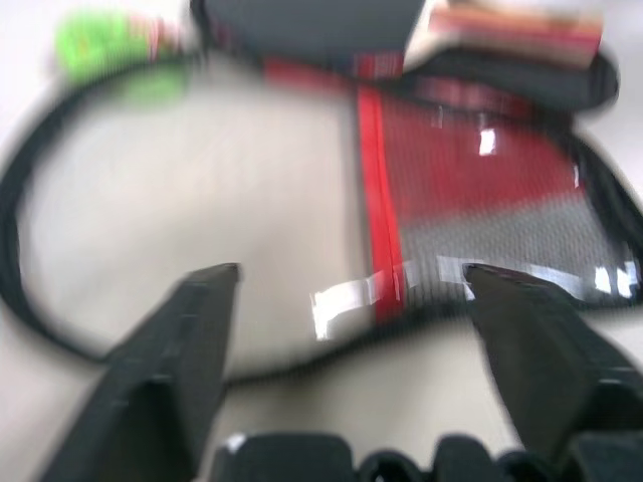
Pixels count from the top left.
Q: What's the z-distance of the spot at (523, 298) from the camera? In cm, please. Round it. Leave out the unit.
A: 8
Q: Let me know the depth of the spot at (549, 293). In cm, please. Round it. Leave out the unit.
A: 8
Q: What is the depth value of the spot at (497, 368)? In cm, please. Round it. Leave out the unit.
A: 9
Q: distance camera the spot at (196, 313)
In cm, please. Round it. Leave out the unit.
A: 7
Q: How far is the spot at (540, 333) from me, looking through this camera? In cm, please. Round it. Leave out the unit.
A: 7
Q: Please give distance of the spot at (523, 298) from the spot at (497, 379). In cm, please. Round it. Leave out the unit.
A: 2
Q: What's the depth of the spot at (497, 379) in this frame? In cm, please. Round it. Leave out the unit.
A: 9
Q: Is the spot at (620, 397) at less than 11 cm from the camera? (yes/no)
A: yes
